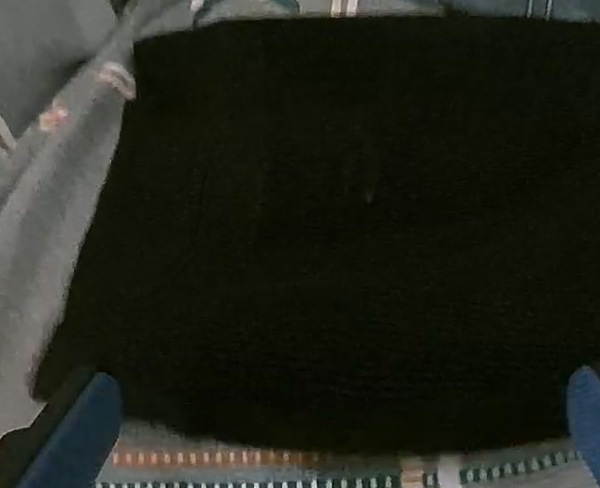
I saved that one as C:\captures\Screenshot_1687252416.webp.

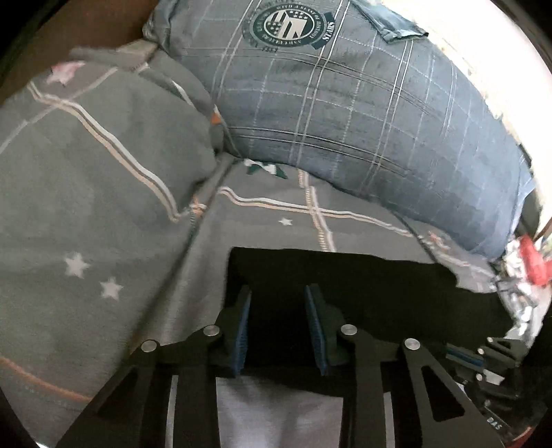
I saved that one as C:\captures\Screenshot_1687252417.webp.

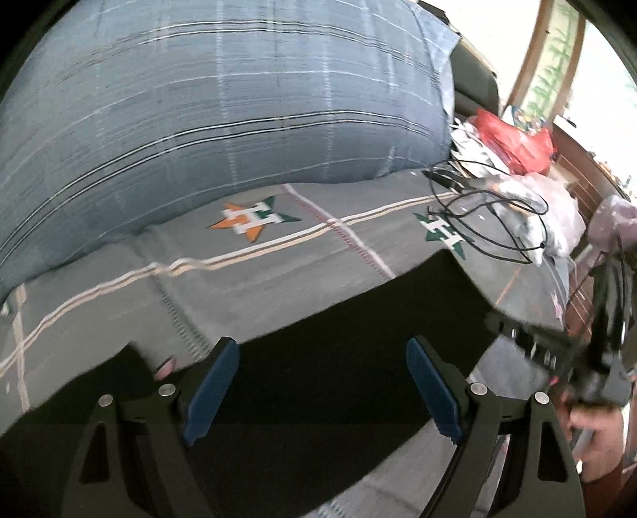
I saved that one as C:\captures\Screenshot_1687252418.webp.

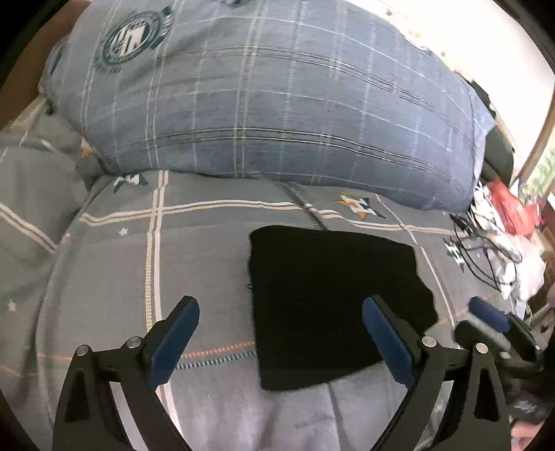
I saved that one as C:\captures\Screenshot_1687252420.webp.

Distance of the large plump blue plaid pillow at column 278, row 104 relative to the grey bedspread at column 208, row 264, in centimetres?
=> 28.4 cm or so.
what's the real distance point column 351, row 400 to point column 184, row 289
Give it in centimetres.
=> Somewhere around 21.0 cm.
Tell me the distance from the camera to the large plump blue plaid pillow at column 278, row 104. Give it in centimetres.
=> Looks like 32.0 cm.
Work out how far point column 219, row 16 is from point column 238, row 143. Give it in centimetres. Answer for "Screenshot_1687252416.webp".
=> It's about 15.4 cm.
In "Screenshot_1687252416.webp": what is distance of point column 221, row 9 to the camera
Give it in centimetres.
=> Its depth is about 36.0 cm.
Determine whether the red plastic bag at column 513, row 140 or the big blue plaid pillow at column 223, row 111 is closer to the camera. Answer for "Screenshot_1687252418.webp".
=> The big blue plaid pillow sits closer.
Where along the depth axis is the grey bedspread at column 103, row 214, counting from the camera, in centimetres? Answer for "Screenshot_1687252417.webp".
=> About 12.3 cm.
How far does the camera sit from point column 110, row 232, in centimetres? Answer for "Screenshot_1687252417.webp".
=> The camera is 12.5 cm from point column 110, row 232.
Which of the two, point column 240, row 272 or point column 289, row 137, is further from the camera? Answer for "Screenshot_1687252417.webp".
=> Point column 289, row 137 sits farther back.
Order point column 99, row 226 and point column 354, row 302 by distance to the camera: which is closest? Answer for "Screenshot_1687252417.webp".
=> Point column 99, row 226 is closer.
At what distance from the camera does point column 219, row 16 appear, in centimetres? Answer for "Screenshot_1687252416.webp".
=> Around 35.3 cm.
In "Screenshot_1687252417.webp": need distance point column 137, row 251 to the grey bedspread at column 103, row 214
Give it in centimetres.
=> I get 4.2 cm.
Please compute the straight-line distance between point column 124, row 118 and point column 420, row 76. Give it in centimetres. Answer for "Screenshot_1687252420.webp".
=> About 63.6 cm.
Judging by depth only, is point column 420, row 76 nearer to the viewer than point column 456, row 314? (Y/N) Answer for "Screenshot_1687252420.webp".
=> N
